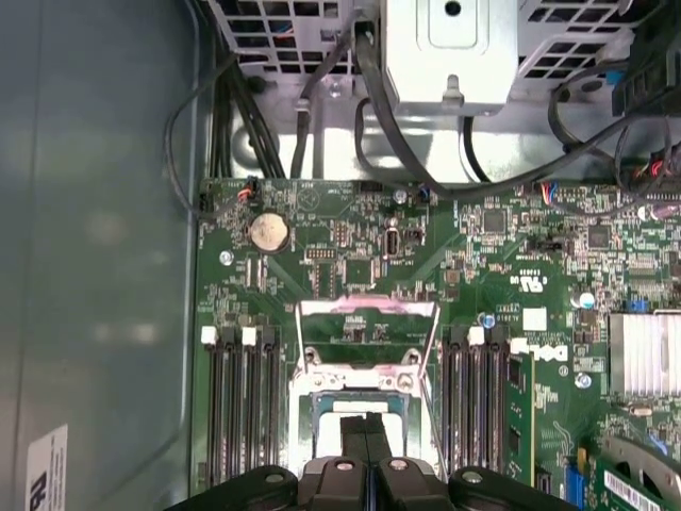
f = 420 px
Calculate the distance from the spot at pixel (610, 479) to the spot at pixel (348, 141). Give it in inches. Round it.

9 in

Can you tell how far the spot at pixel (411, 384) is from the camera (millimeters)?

221 mm

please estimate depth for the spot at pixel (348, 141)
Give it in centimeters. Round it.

25 cm

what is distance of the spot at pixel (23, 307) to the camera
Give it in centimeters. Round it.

11 cm

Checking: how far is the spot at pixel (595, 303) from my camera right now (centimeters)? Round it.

23 cm

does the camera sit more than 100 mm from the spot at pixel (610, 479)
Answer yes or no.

yes

